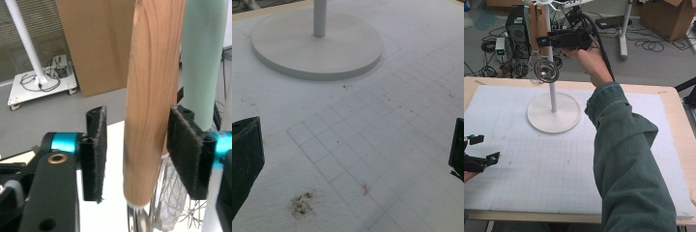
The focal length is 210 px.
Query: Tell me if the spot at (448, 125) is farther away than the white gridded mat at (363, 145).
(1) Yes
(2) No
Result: 1
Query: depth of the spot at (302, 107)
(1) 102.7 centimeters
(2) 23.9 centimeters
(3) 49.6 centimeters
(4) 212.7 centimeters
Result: 2
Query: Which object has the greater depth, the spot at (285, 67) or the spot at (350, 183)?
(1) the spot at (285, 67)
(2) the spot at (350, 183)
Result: 1
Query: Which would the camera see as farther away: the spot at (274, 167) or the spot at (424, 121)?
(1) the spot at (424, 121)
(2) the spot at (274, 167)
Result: 1
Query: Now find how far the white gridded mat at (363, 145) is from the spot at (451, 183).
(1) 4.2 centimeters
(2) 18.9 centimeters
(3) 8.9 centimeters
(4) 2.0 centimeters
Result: 3
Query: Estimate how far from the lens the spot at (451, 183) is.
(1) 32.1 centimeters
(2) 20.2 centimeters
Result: 2
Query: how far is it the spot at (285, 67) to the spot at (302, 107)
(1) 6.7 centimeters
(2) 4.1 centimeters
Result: 1
